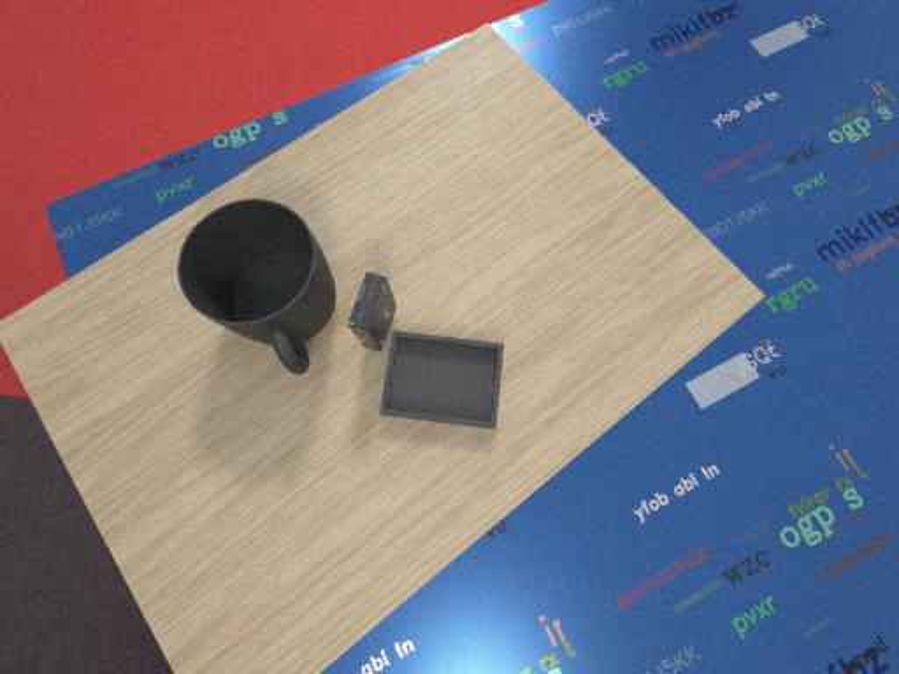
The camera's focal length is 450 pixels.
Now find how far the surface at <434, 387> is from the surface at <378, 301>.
roughly 7.9 centimetres
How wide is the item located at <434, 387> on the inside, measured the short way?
roughly 5.3 centimetres
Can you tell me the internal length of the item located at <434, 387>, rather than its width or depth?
roughly 7.3 centimetres
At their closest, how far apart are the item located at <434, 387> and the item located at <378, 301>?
roughly 0.5 centimetres
